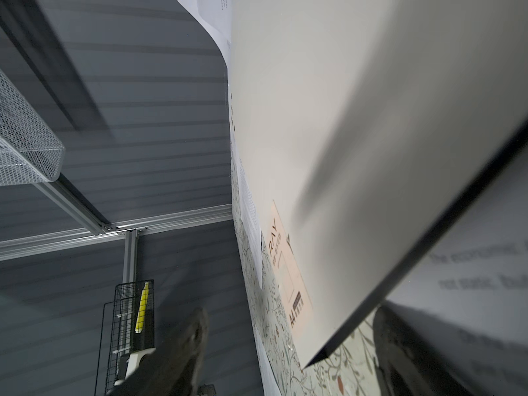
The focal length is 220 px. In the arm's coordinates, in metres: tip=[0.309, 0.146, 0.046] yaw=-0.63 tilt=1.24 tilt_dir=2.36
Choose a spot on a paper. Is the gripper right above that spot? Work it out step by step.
Paper: at (297, 303)
Spot straight below the gripper: (361, 297)
Gap right in the picture ≈ -0.043 m
Gap up in the picture ≈ -0.035 m
Picture right, in the arm's axes = (cos(yaw), sin(yaw)) = (cos(-0.63), sin(-0.63)) = (0.808, -0.589)
Picture up, in the arm's axes = (-sin(yaw), cos(yaw)) = (0.589, 0.808)
Move = gap right * picture right + gap up * picture up = -0.043 * (0.808, -0.589) + (-0.035) * (0.589, 0.808) = (-0.055, -0.003) m
New position = tip + move = (0.309, 0.146) + (-0.055, -0.003) = (0.254, 0.143) m
Distance to move = sqrt((-0.055)^2 + (-0.003)^2) = 0.055 m
Lined up (within 0.02 m)? 0.055 >= 0.02, so no
